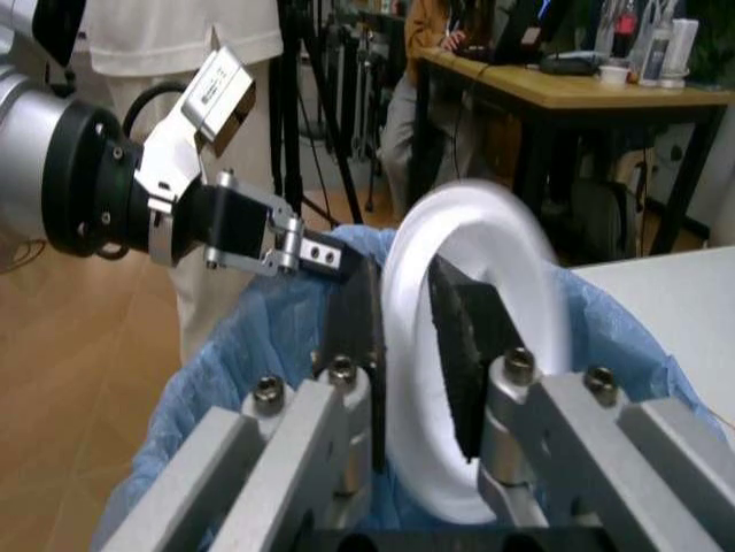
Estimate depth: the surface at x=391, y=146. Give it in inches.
78.2 inches.
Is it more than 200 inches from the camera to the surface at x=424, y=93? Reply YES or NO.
NO.
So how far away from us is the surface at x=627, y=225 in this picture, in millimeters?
1664 millimeters.
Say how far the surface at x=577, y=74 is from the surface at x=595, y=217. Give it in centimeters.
61.3 centimeters.
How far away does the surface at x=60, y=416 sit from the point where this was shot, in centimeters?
118.7 centimeters.
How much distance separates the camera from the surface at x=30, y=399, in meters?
1.225 meters.
